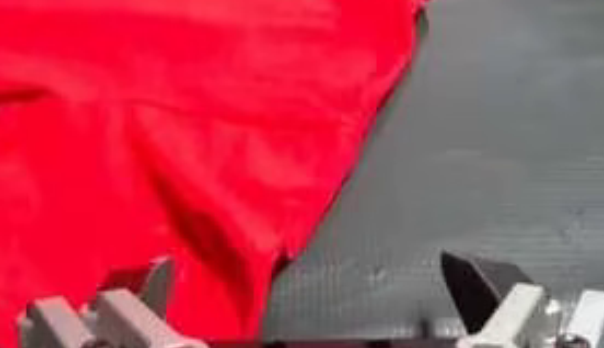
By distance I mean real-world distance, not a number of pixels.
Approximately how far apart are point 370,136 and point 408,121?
1.9 centimetres

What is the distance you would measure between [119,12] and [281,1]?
0.265 feet

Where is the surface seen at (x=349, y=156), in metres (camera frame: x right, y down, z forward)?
(0.018, -0.007, 0.287)

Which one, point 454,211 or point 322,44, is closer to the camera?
point 454,211

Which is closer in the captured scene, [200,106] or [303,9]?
[200,106]

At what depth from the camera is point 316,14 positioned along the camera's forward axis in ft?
1.131

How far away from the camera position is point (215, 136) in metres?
0.281

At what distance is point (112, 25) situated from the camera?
342 mm

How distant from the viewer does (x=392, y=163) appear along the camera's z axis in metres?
0.294

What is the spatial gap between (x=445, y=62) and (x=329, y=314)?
0.472ft

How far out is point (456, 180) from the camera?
28.7 cm

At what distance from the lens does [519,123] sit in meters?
0.307

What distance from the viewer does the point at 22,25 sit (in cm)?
34.5

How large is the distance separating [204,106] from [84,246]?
7.6 cm

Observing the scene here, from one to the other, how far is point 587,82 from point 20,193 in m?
0.244

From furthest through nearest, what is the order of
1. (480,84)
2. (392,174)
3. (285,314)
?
(480,84), (392,174), (285,314)

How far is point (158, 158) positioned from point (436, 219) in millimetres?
106

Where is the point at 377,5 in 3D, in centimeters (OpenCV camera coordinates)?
(3.7, -8.3, 35.0)

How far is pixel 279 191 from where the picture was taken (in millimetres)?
270

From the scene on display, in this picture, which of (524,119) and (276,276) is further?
(524,119)

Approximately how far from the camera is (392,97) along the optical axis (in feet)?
1.054

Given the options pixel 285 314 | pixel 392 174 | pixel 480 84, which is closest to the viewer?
pixel 285 314

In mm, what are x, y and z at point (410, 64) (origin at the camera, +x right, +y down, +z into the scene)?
(50, -52, 336)
